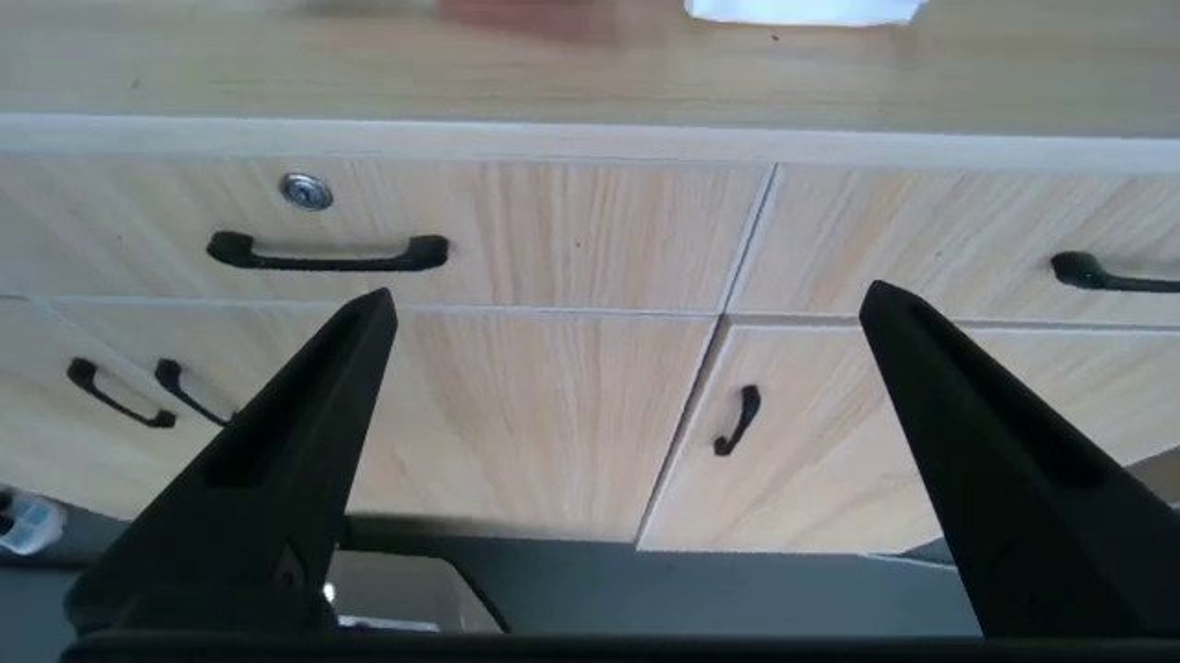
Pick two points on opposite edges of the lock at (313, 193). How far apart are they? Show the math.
Actual size ≈ 2.4 cm
Opposite edges: (280, 186), (332, 197)
Size in pixels = √((332 − 280)² + (197 − 186)²) = 53 px
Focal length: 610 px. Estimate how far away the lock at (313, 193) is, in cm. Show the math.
Distance = focal length × actual size / size in pixels = 610 × 2.4 / 53 = 27.6 cm
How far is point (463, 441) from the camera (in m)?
0.645
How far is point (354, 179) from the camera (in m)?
0.280
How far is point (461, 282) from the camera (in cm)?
36.4
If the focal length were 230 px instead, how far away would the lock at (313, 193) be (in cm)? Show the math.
Distance = focal length × actual size / size in pixels = 230 × 2.4 / 53 = 10.4 cm
